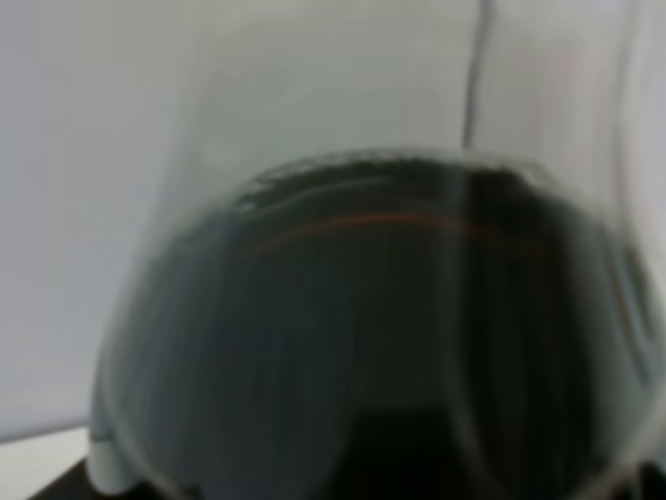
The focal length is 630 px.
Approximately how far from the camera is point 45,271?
0.26m

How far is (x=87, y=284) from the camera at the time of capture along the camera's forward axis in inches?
10.63

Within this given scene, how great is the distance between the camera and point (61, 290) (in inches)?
10.40

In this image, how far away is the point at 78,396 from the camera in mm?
272

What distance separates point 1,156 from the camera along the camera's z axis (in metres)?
0.24

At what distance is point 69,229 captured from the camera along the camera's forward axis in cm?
26.1

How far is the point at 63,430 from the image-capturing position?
26.6 centimetres

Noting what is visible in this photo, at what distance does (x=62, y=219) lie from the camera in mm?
258

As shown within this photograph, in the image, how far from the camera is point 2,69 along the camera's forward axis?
226mm
